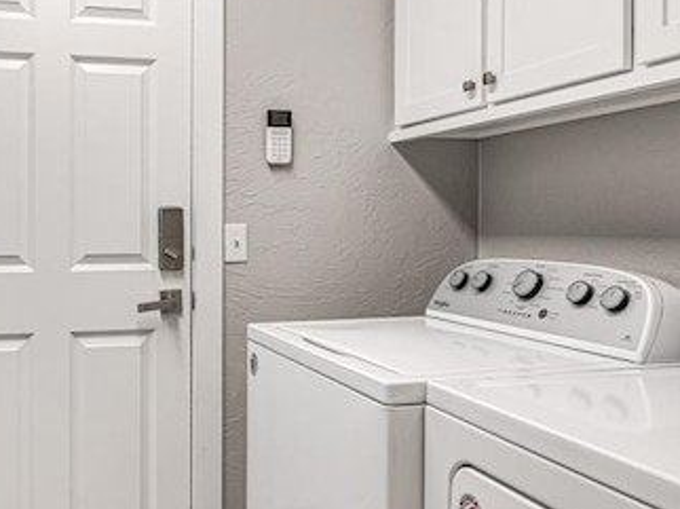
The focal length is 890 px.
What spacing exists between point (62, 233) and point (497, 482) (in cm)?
163

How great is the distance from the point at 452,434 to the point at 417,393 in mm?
109

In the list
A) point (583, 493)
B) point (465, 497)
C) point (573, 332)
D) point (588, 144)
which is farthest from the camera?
point (588, 144)

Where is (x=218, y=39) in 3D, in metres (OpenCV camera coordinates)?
(-0.35, -0.61, 2.57)

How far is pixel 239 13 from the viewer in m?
2.60

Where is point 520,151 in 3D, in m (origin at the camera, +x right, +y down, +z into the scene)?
(0.50, -0.29, 2.54)

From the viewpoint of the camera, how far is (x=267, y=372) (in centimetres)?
197

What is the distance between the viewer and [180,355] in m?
2.53

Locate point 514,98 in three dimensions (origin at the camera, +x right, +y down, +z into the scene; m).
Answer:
(0.38, -0.34, 1.97)

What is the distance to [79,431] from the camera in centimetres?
244

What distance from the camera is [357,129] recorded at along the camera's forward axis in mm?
2713

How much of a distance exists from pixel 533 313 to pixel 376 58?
1132 mm

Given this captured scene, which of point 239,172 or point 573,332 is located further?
point 239,172

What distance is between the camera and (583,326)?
1.75 m

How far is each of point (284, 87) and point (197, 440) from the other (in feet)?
3.48

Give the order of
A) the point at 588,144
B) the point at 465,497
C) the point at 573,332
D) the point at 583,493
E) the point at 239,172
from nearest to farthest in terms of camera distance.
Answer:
the point at 583,493
the point at 465,497
the point at 573,332
the point at 588,144
the point at 239,172

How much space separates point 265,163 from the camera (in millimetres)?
2621

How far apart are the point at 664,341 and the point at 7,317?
1672mm

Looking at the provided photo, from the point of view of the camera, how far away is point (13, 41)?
239cm

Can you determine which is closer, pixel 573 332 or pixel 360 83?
pixel 573 332

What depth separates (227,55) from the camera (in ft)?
8.48

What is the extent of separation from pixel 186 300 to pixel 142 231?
9.2 inches
